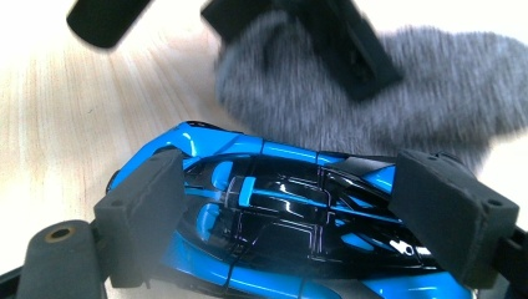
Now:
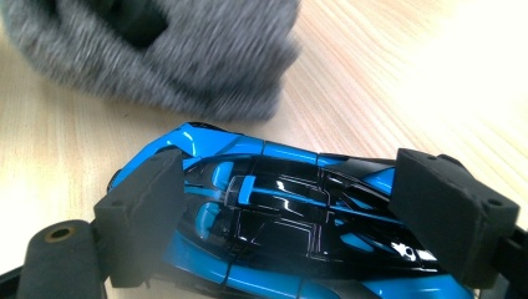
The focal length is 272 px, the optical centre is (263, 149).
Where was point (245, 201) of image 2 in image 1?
moved
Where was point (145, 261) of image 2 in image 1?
on the gripper
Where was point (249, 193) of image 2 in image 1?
moved
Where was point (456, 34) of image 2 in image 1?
[425, 21]
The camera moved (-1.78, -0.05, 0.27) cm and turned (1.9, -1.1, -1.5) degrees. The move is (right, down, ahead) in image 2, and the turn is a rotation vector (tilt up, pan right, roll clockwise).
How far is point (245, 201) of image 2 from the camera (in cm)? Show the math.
Match in image 1: it moved, so can't triangulate
Depth ≈ 8.9 cm
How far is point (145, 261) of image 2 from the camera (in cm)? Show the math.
Match in image 1: it moves with the camera, so can't triangulate
Depth ≈ 6.4 cm
